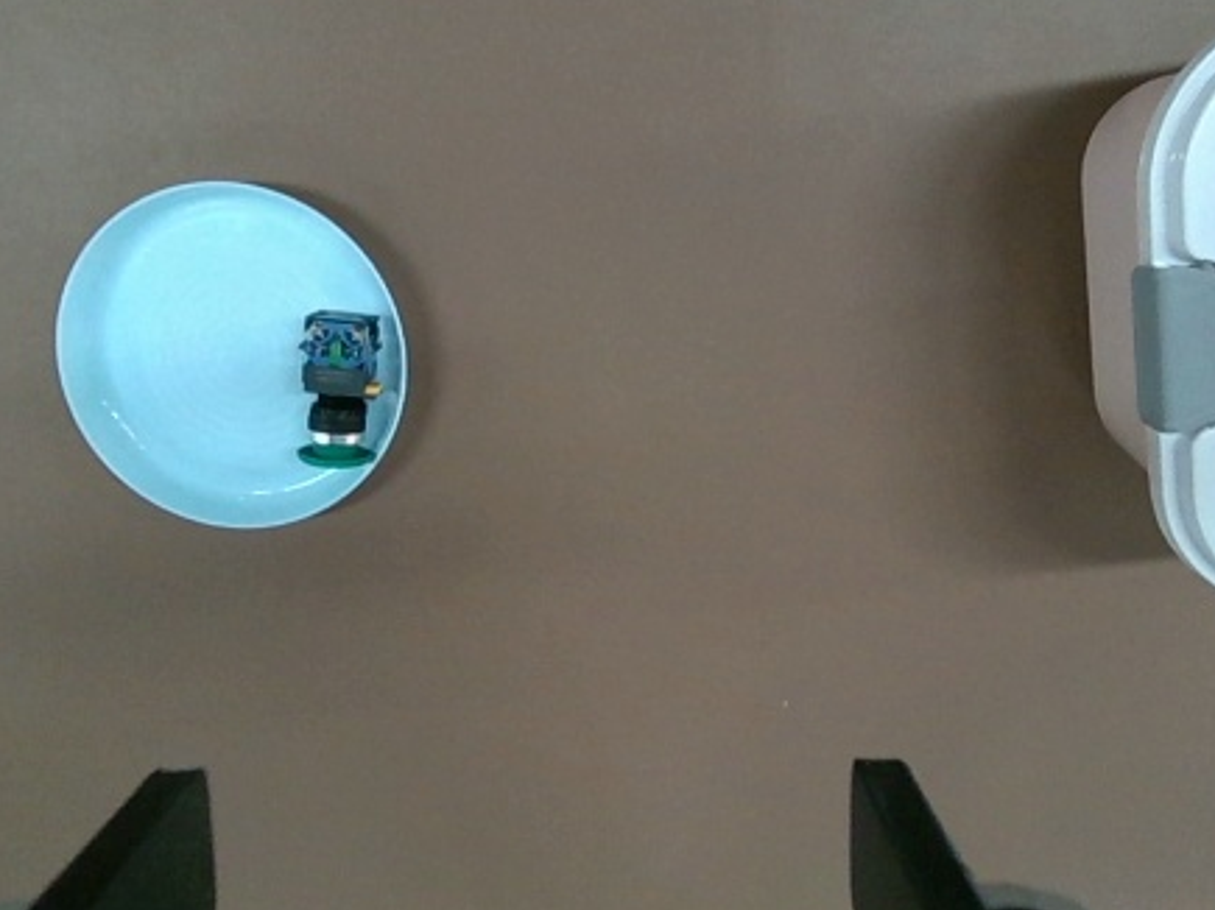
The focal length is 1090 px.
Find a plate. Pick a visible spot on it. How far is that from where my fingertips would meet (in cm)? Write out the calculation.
Where the fingertips would meet: pixel (538, 783), depth: about 16.4 cm
Plate: pixel (191, 291), depth: about 57.1 cm
Ahead = object depth - fingertip depth = 57.1 - 16.4 = 40.7 cm
Right of the fingertips: about -20.9 cm
Down from the fingertips: about -10.6 cm
Total distance = sqrt(ahead^2 + right^2 + down^2) = sqrt(40.7^2 + (-20.9)^2 + (-10.6)^2) = 47.0 cm
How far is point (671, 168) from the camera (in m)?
0.550
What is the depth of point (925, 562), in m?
0.589
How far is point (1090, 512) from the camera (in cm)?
58.0
